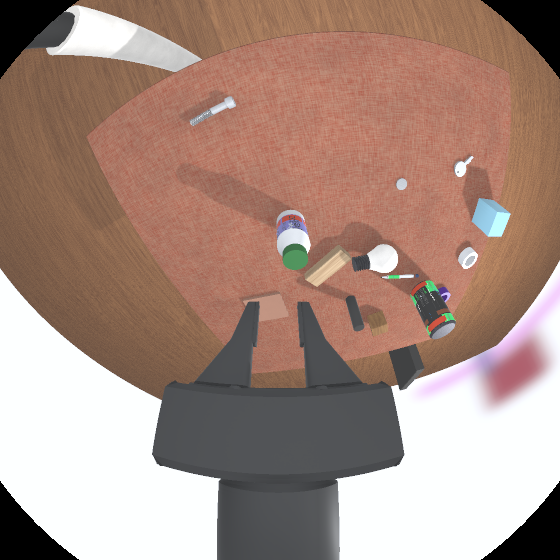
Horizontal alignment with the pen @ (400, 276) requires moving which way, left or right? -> The answer is right.
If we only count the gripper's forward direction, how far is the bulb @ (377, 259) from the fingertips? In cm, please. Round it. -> 17 centimeters more.
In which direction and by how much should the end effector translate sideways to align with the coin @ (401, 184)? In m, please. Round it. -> I'd say 0.18 meters right.
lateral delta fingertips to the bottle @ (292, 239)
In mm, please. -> Estimate: 16 millimeters right.
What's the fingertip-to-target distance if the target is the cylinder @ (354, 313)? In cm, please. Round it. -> Distance is 31 centimeters.
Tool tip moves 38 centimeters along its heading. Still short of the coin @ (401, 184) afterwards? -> no
